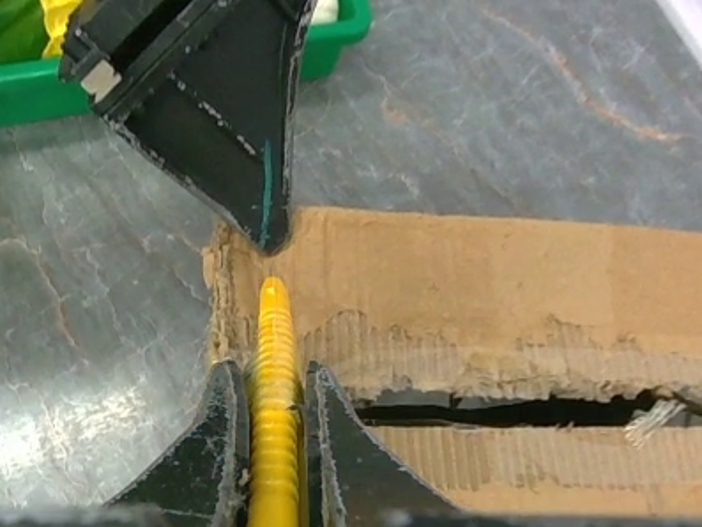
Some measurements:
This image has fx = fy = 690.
From the lens, the spot at pixel 487,478 is about 22 centimetres away.
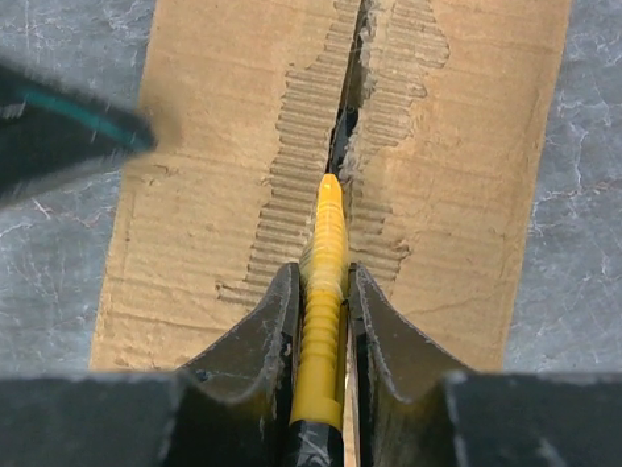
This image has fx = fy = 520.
From the lens, the spot at pixel 515,279 is about 19 centimetres away.
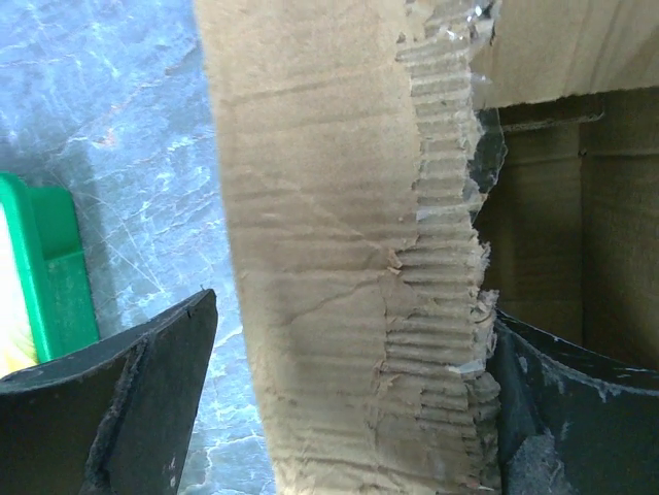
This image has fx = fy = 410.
From the lens, the spot at pixel 274,449 is about 12 centimetres away.
